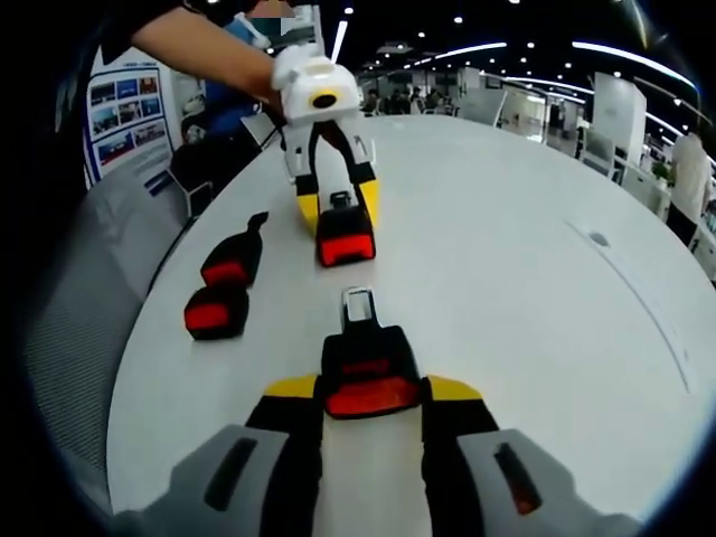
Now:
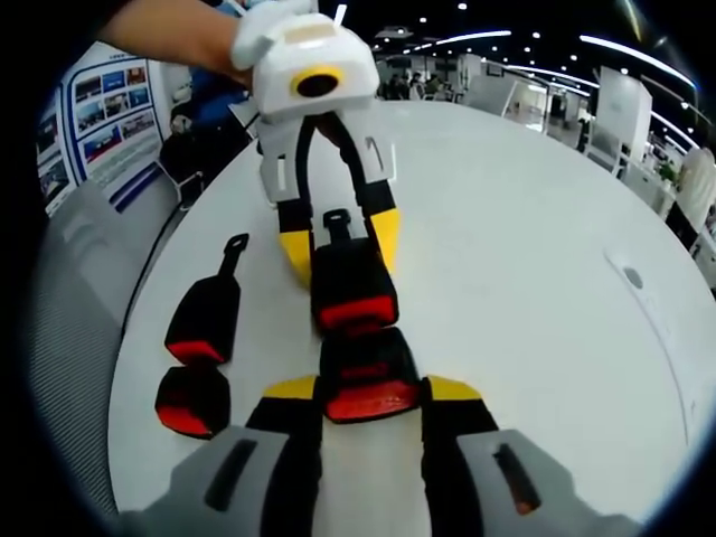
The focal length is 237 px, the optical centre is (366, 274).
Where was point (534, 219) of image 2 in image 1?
[501, 197]
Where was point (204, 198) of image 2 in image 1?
[224, 194]
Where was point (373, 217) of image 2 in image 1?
[361, 186]
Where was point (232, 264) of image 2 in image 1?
[255, 228]
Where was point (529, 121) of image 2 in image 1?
[529, 132]
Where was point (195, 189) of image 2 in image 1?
[204, 198]
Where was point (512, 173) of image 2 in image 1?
[489, 168]
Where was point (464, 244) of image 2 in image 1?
[436, 211]
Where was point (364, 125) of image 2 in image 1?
[353, 128]
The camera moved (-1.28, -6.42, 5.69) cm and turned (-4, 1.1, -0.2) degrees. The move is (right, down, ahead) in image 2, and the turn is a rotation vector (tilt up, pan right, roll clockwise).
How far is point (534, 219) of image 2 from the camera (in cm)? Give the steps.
In image 1: (501, 197)
Lens distortion: too large to triangulate
Depth ≈ 22.8 cm
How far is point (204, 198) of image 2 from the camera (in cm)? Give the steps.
In image 1: (224, 194)
Lens distortion: too large to triangulate
Depth ≈ 36.1 cm
